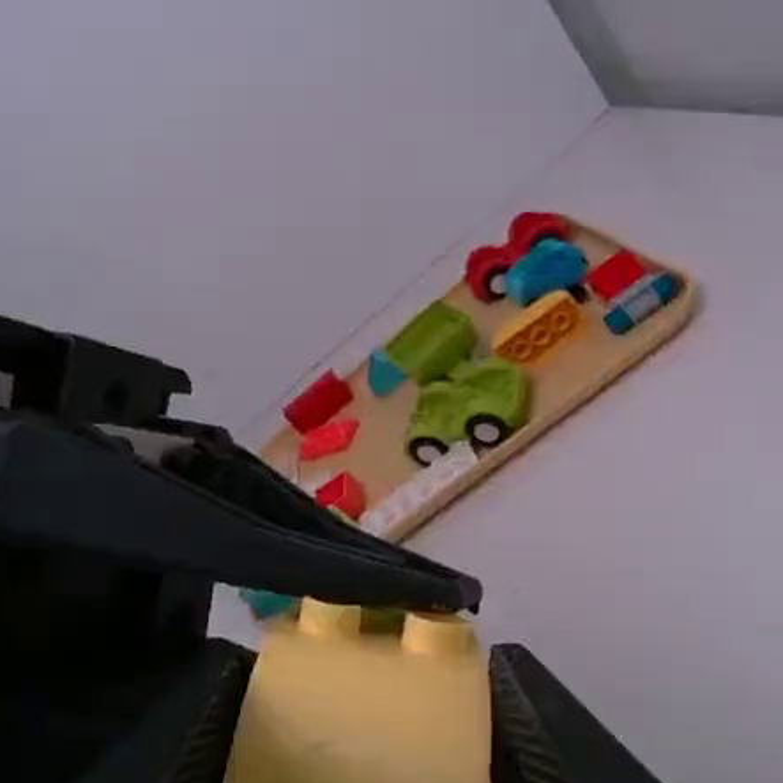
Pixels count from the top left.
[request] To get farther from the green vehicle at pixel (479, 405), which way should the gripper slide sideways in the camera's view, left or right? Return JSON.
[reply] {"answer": "left"}
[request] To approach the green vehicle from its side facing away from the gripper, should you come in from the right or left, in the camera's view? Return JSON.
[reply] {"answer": "right"}
